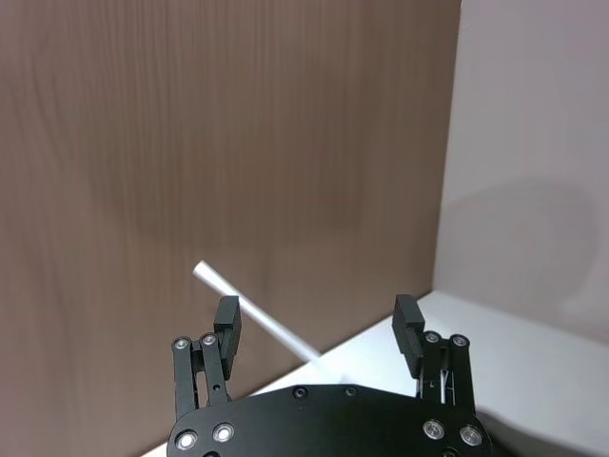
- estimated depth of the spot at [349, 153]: 43.2 centimeters
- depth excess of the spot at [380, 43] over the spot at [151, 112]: 16.4 centimeters
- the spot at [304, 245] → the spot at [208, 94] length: 18.8 centimeters
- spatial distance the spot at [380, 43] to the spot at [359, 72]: 5.1 centimeters
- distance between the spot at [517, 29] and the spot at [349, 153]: 30.0 centimeters
